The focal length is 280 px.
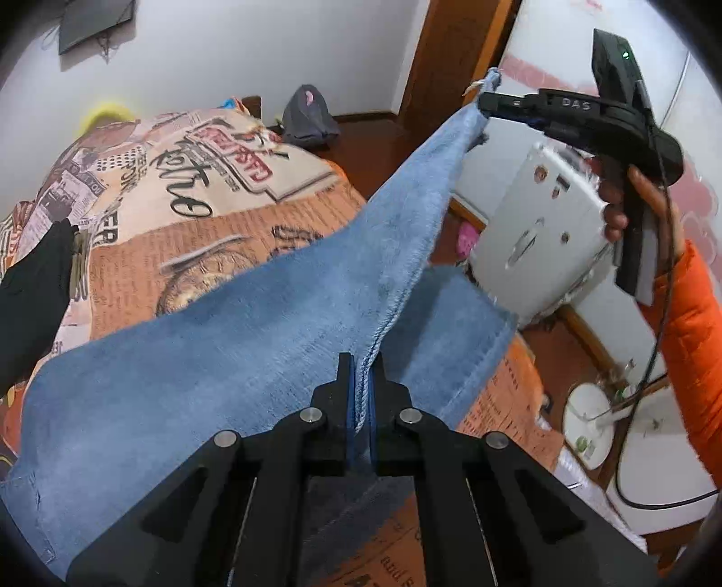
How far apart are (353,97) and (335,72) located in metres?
0.282

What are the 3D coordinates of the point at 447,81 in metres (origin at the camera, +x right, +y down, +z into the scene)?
(0.592, -1.435, 1.428)

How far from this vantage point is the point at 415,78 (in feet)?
5.262

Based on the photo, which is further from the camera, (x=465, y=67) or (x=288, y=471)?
(x=465, y=67)

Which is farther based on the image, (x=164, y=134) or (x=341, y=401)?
(x=164, y=134)

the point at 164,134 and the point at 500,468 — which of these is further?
the point at 164,134

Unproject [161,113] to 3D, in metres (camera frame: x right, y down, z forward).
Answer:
(-1.030, -0.913, 0.916)

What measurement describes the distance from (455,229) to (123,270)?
1.277 metres

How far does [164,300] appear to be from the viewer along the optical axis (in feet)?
0.748

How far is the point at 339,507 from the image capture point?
0.389 feet

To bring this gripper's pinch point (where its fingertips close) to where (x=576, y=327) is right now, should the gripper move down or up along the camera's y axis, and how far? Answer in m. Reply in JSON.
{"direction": "down", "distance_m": 0.139}

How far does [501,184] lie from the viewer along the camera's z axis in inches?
41.58

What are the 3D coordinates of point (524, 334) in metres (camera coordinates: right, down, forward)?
(0.647, 0.176, 0.956)

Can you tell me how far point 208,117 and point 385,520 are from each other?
72.4 centimetres

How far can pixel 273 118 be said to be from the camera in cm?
144.4

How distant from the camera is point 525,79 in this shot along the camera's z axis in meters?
0.692

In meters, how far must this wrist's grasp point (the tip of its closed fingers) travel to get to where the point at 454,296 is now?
0.200

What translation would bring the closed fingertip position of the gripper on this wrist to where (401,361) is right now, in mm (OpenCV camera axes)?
(34, 25, 93)

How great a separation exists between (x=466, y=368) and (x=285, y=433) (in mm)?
209

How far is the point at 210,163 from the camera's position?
356mm

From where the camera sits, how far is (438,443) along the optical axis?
0.205 feet

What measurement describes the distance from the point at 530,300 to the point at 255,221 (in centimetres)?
82.5

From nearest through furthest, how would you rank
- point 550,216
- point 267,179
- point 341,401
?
1. point 341,401
2. point 267,179
3. point 550,216

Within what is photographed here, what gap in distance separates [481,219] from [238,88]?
1.489m

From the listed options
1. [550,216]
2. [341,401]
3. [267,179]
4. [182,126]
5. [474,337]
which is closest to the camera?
[341,401]

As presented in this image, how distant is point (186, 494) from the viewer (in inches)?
1.65

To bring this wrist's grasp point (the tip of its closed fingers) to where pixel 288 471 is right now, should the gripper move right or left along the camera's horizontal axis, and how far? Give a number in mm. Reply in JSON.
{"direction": "left", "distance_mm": 17}
